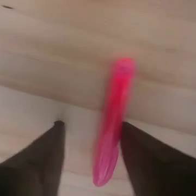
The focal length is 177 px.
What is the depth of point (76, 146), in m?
0.116
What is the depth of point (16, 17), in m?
0.082
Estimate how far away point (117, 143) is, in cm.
10.8
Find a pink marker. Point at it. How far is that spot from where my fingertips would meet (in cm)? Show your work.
Where the fingertips would meet: pixel (93, 129), depth: about 10.9 cm
Pink marker: pixel (114, 119), depth: about 10.2 cm
Ahead = object depth - fingertip depth = 10.2 - 10.9 = -0.7 cm
Right of the fingertips: about 1.1 cm
Down from the fingertips: about -0.6 cm
Total distance = sqrt(ahead^2 + right^2 + down^2) = sqrt((-0.7)^2 + 1.1^2 + (-0.6)^2) = 1.4 cm
